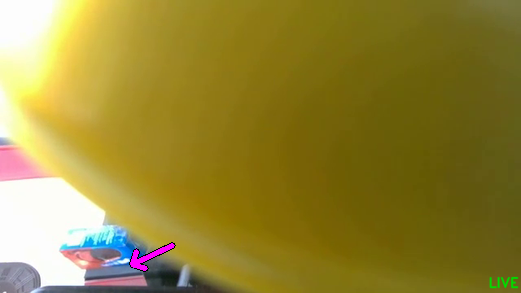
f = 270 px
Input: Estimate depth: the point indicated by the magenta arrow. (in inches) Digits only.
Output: 20.8
